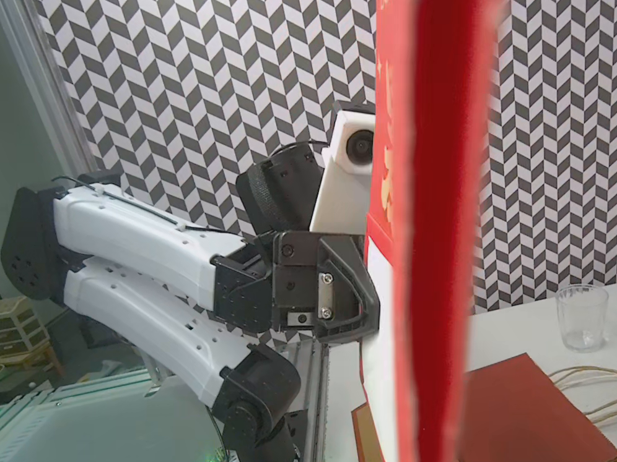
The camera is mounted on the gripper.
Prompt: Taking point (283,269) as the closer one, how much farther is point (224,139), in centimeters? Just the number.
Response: 42.6

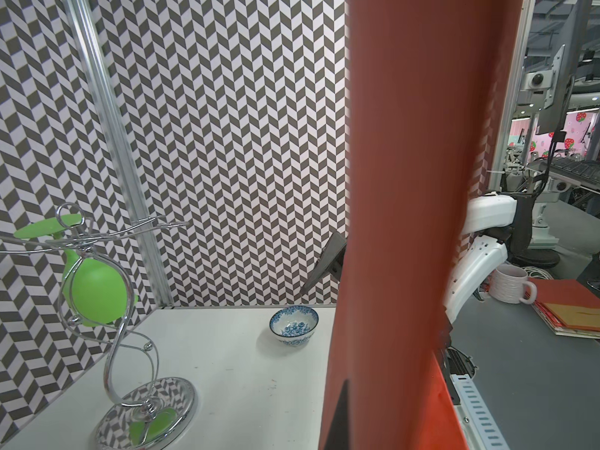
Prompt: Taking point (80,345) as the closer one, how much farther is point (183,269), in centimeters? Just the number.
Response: 22.5

